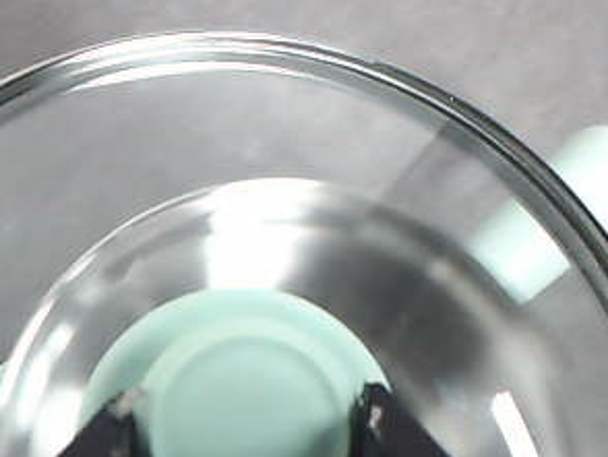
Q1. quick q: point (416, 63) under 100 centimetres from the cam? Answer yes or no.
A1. yes

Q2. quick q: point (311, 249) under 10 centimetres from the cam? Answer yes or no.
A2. no

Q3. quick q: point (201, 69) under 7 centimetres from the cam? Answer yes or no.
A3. no

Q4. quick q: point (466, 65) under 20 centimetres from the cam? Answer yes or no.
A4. no

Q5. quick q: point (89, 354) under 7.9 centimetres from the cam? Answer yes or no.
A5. no

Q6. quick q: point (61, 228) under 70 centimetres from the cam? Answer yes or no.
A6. yes

